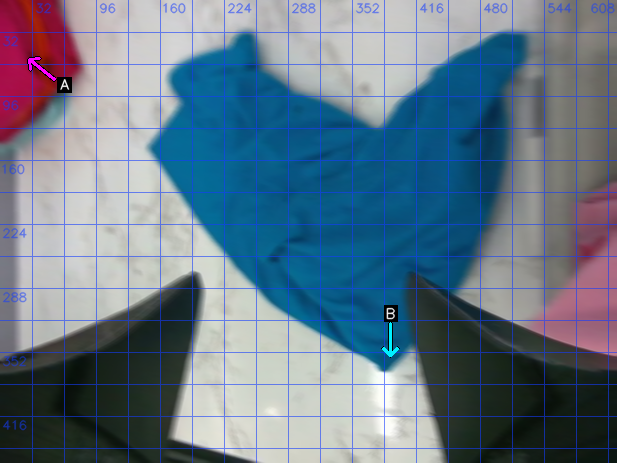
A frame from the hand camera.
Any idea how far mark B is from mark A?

64.9 cm

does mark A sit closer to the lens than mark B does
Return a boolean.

False

